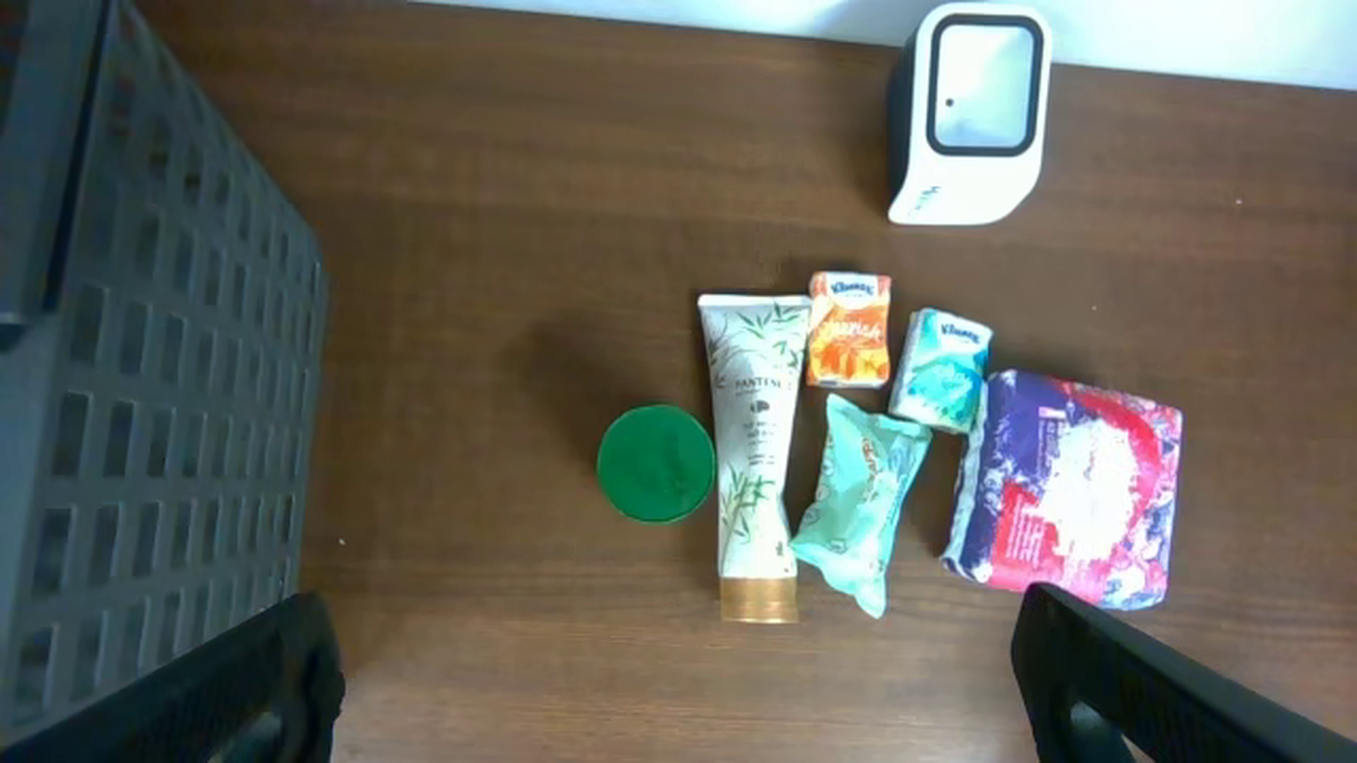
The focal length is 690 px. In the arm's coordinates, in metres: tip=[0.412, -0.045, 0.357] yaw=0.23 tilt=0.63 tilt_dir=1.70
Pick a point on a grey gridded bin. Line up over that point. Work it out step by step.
Grey gridded bin: pixel (162, 314)
Where the gripper would land: (638, 528)
Error right in the image: about -0.193 m
Error up in the image: about 0.088 m
Image right, in the arm's axes = (cos(yaw), sin(yaw)) = (cos(0.23), sin(0.23)) = (0.974, 0.228)
Image up, in the arm's axes = (-sin(yaw), cos(yaw)) = (-0.228, 0.974)
Move = error right * image right + error up * image up = -0.193 * (0.974, 0.228) + 0.088 * (-0.228, 0.974) = (-0.208, 0.042) m
New position = tip + move = (0.412, -0.045) + (-0.208, 0.042) = (0.204, -0.003) m
Length of the move = sqrt((-0.208)^2 + 0.042^2) = 0.212 m
Lined up before moving (within 0.02 m)? 0.212 >= 0.02, so no
